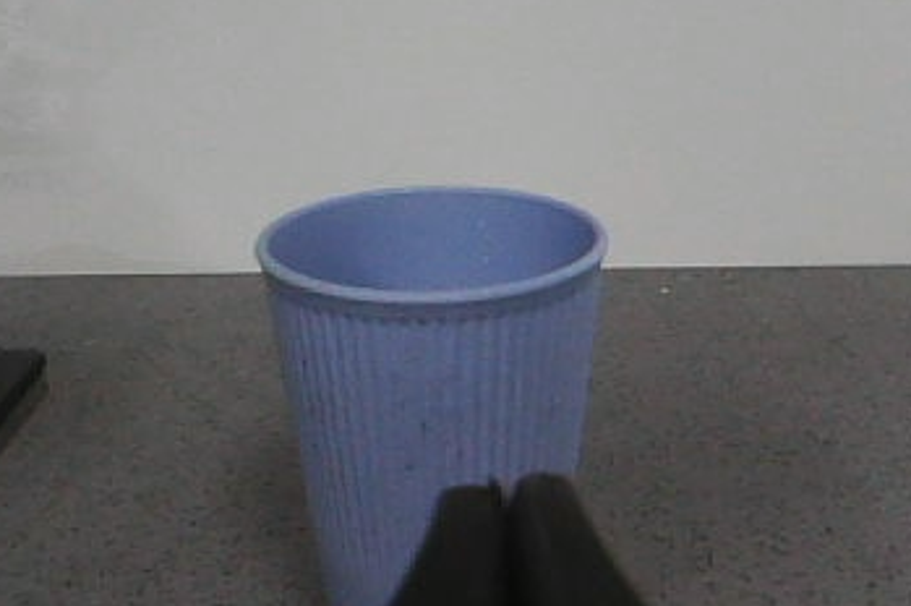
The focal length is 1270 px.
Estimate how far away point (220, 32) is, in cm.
55.7
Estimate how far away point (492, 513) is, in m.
0.10
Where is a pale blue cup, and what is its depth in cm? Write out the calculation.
Location: (429, 400)
Endpoints: (298, 435), (590, 375)
Span in the image = sqrt((590 - 298)^2 + (435 - 375)^2) = 298 px
Actual span: about 6.7 cm
Depth = focal length * actual span / span in the image = 1270 * 6.7 / 298 = 28.6 cm
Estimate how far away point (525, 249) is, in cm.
32.5
